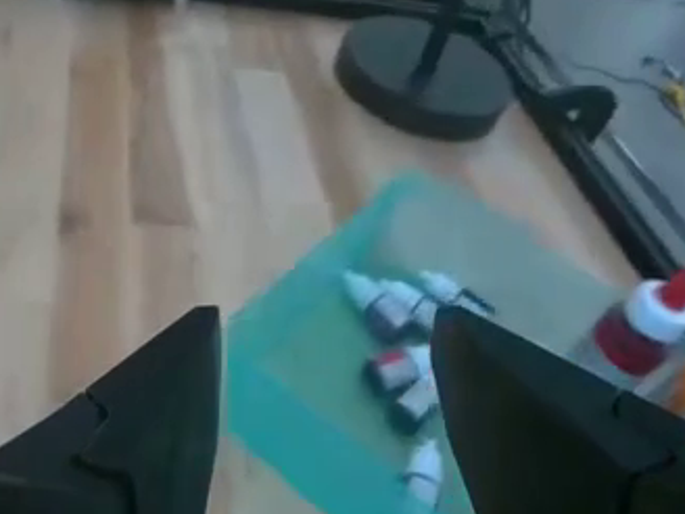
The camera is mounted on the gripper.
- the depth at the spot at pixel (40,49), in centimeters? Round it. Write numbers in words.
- forty-nine centimetres
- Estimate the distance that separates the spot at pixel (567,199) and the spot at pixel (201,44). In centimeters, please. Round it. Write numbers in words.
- thirty-two centimetres
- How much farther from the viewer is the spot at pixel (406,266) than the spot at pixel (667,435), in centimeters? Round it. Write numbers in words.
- thirty-seven centimetres
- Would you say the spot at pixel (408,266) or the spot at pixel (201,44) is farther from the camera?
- the spot at pixel (201,44)
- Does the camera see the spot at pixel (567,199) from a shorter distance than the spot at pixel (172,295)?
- nope
